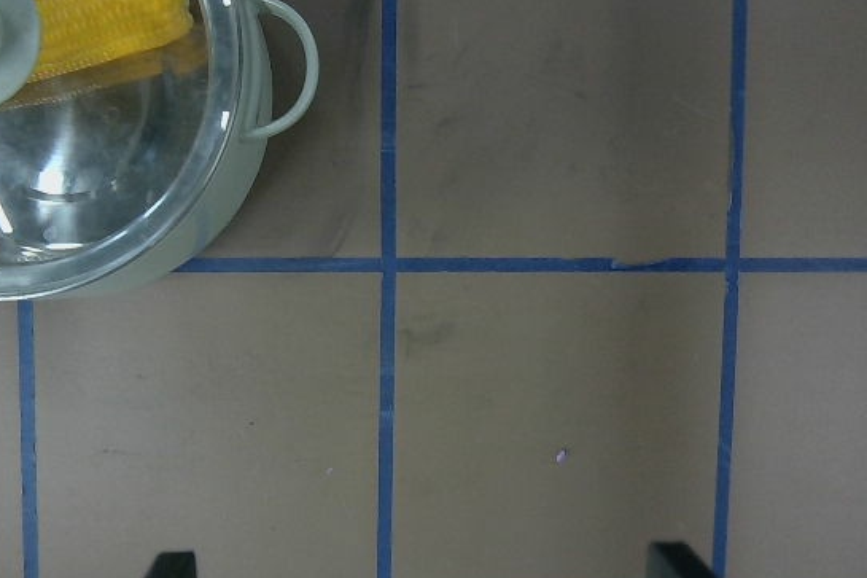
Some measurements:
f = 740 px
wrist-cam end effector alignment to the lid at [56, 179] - 176 millimeters to the left and 96 millimeters up
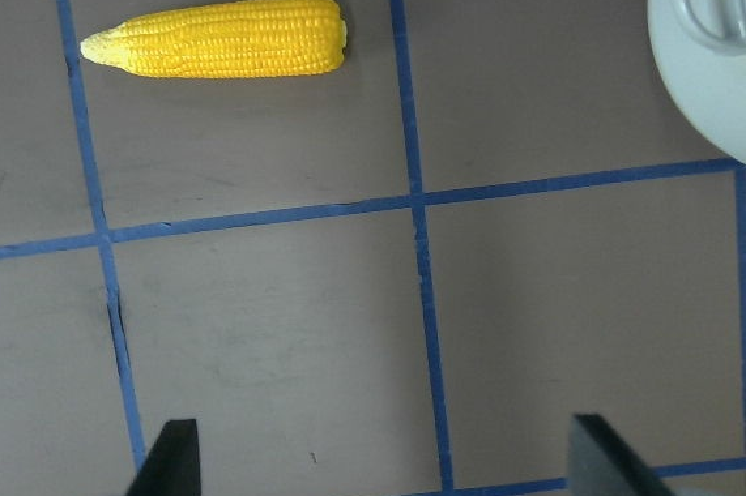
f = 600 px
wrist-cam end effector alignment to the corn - 88 millimeters to the left and 147 millimeters up
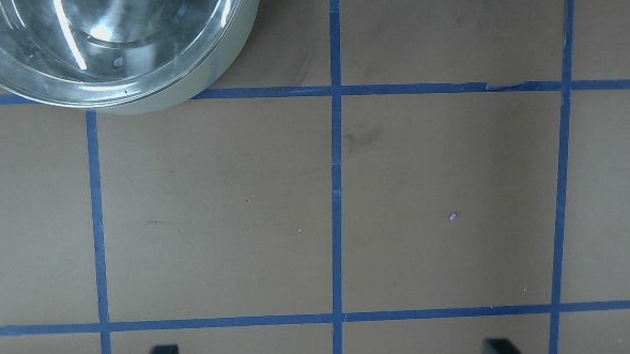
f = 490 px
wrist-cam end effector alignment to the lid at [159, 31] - 112 millimeters to the left and 143 millimeters up
